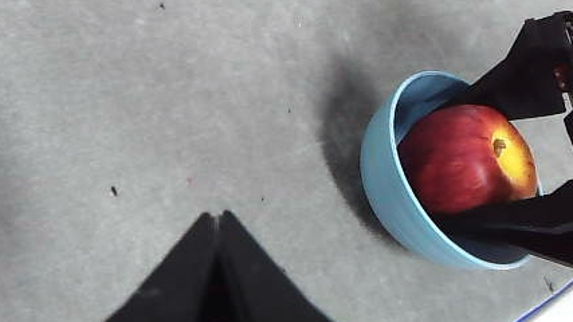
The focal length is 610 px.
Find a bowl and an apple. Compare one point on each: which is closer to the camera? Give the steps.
Bowl: pixel (427, 90), depth ≈ 39.0 cm
Apple: pixel (466, 157), depth ≈ 34.2 cm
Compare the depths: 34.2 < 39.0
Closer: apple
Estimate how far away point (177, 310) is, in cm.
8.4
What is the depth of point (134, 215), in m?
0.310
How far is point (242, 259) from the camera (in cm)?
9.7
